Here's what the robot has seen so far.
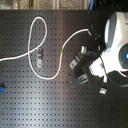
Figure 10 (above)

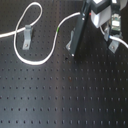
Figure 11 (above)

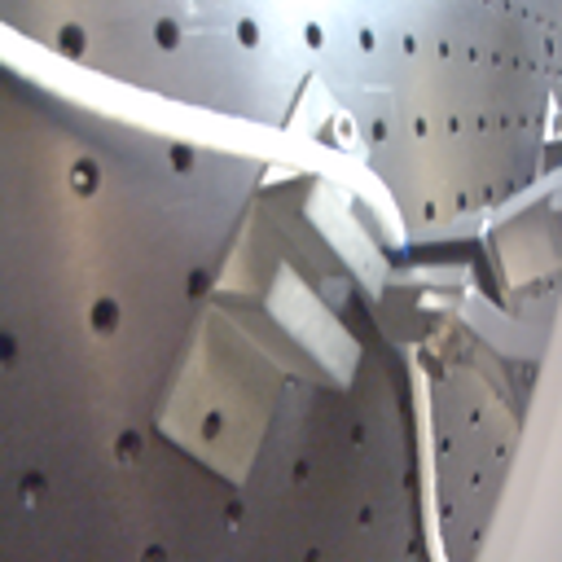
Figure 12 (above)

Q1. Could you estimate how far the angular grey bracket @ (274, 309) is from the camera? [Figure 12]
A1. About 3.5 inches.

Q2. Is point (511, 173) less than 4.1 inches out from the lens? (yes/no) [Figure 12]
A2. No.

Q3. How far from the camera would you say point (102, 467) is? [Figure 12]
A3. About 3.7 inches.

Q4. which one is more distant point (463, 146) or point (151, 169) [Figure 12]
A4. Point (463, 146).

